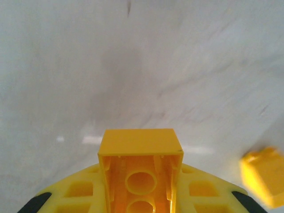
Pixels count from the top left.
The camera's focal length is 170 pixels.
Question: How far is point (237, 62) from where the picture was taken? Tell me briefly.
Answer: From the viewpoint of this photo, point (237, 62) is 14cm away.

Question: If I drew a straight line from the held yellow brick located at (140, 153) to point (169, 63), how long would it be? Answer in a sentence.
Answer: The distance from the held yellow brick located at (140, 153) to point (169, 63) is 9cm.

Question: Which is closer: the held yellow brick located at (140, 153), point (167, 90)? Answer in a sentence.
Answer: Checking the held yellow brick located at (140, 153) against point (167, 90), the one with less depth is the held yellow brick located at (140, 153).

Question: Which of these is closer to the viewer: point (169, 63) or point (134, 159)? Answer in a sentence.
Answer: The nearer to the camera, of point (169, 63) and point (134, 159), is point (134, 159).

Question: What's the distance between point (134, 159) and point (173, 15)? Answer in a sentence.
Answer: In the real scene, point (134, 159) and point (173, 15) are separated by 11cm, point to point.

